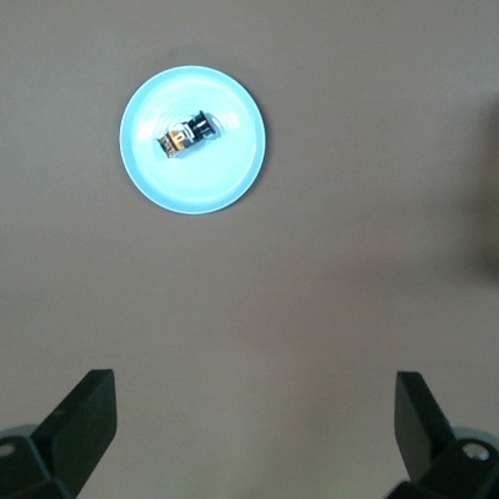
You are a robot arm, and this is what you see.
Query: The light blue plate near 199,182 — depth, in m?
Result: 0.615 m
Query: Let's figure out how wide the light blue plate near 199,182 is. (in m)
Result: 0.183 m
